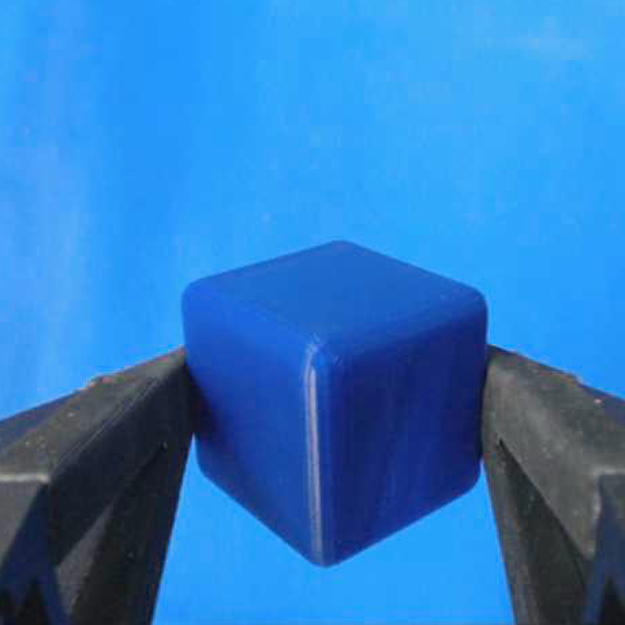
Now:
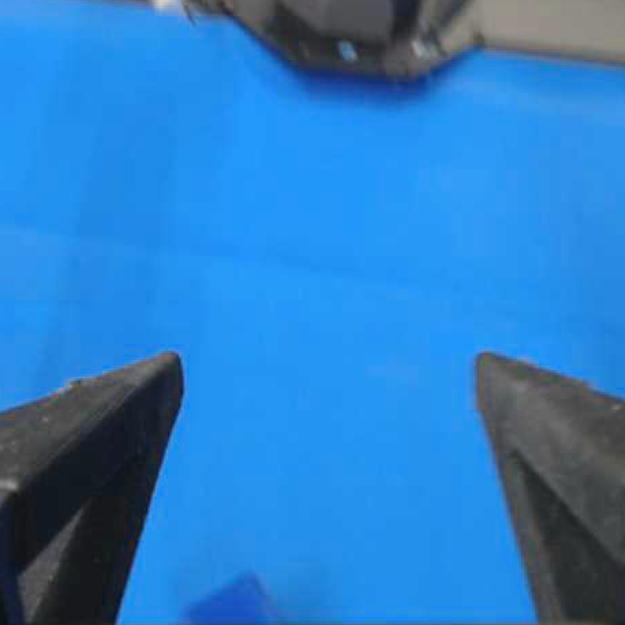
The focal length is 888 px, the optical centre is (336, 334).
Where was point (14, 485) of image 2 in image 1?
on the gripper
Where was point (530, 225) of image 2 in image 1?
out of view
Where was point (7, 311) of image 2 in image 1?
out of view
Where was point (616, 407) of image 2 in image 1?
on the gripper
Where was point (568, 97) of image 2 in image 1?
out of view
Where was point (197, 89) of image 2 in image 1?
out of view
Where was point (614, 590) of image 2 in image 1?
on the gripper
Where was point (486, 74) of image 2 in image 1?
out of view
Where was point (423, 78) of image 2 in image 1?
out of view
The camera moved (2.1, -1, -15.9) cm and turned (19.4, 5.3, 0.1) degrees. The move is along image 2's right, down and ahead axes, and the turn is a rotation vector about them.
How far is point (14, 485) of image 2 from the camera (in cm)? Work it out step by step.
In image 1: it moves with the camera, so can't triangulate
Depth by eye ≈ 9.0 cm
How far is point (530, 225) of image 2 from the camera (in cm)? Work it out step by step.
In image 1: out of view, so can't triangulate
Depth by eye ≈ 59.0 cm
